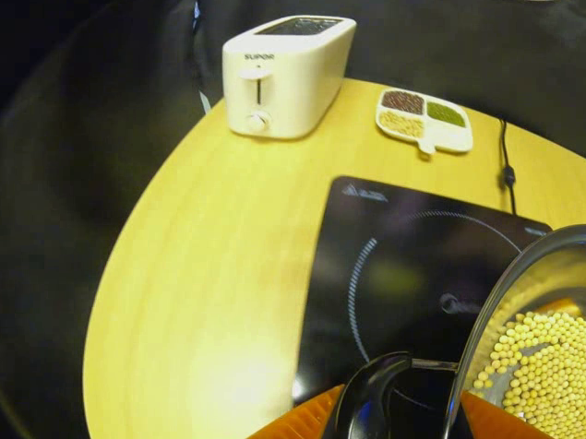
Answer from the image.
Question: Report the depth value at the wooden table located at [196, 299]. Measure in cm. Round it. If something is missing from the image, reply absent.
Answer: approx. 25 centimetres

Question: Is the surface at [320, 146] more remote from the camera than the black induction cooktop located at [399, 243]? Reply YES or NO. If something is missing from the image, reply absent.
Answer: YES

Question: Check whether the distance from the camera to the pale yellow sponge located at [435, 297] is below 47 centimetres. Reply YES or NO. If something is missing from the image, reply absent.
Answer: absent

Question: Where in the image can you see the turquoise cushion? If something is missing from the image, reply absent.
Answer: absent

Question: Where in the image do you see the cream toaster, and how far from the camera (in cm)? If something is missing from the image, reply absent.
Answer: [283, 77], 30 centimetres

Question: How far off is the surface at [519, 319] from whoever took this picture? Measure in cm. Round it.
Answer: approx. 15 centimetres

